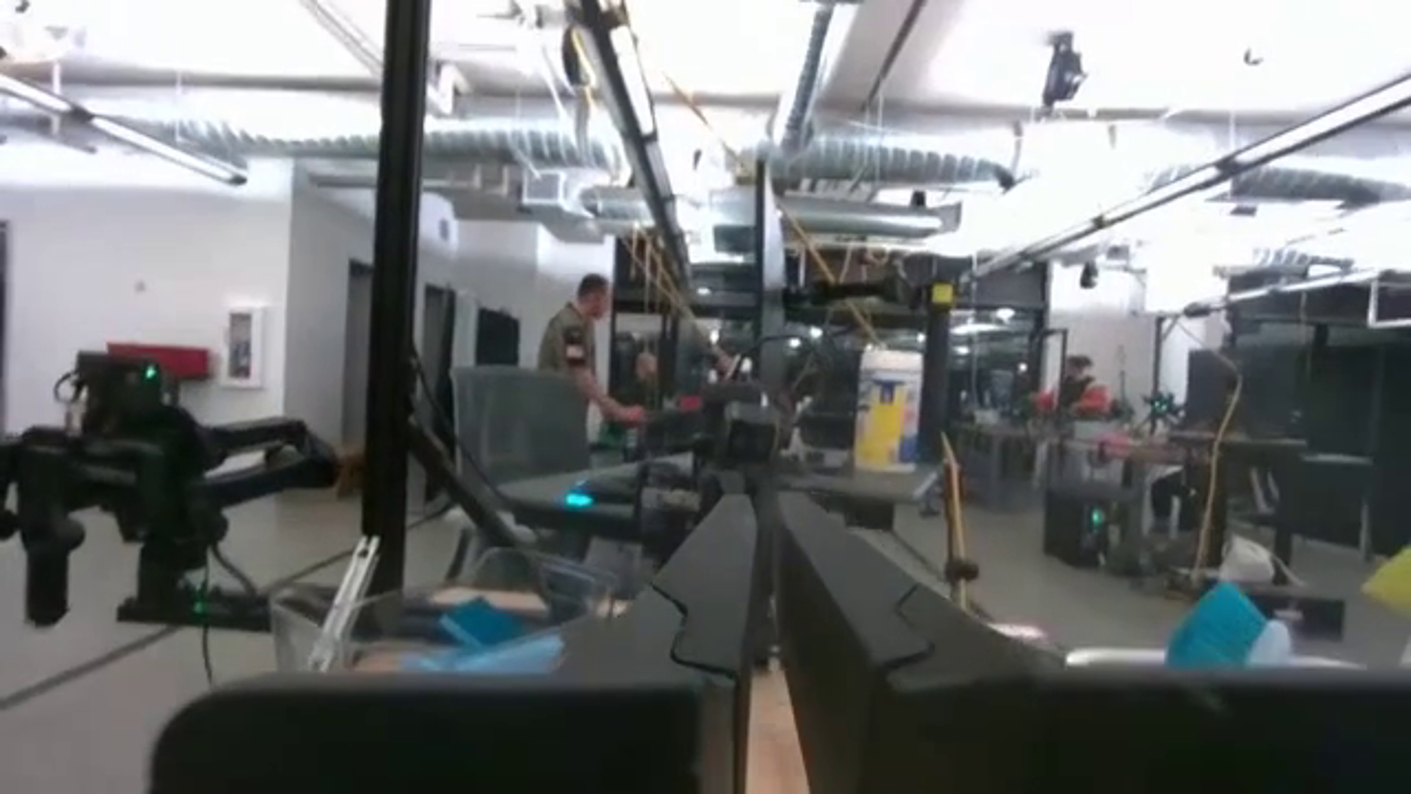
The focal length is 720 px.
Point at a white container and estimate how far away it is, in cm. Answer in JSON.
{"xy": [889, 376], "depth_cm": 123.2}
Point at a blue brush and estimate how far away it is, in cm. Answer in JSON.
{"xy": [1222, 627], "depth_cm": 38.9}
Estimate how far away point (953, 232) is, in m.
5.148
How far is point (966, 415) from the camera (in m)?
5.431
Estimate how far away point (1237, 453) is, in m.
4.023
